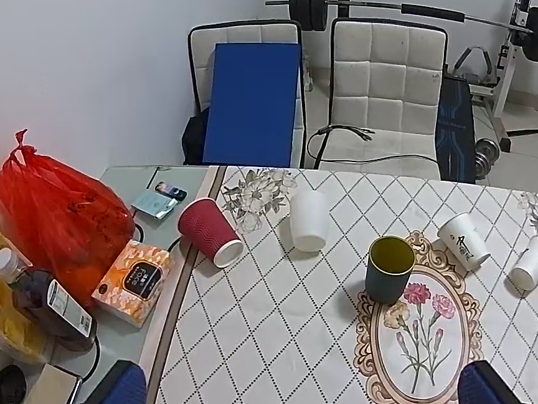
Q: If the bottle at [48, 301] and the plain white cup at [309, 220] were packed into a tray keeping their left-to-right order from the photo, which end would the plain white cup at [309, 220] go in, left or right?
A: Right.
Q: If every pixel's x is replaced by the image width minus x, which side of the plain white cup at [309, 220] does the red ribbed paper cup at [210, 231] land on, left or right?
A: Right.
